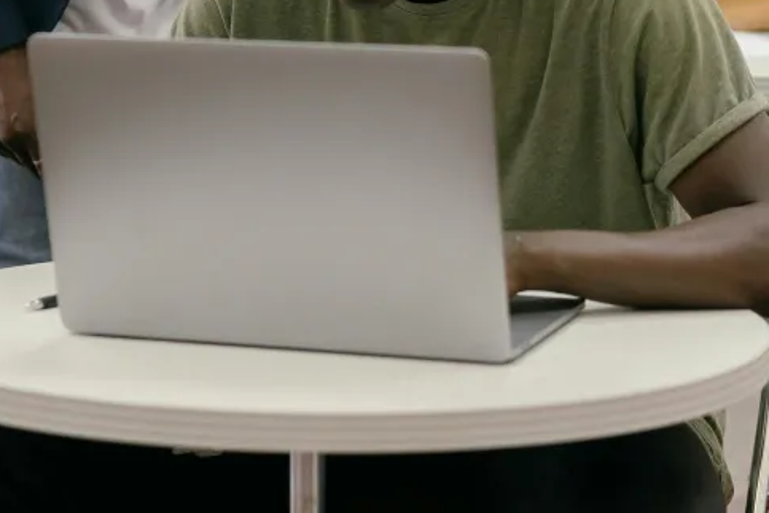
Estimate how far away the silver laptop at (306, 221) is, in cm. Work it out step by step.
Endpoints: (55, 290), (583, 303)
Actual span ≈ 33.8 cm
Span in pixels = √((583 - 55)² + (303 - 290)²) = 528 px
Focal length ≈ 3360 px
Depth = focal length × actual span / span in pixels = 3360 × 33.8 / 528 = 215.1 cm
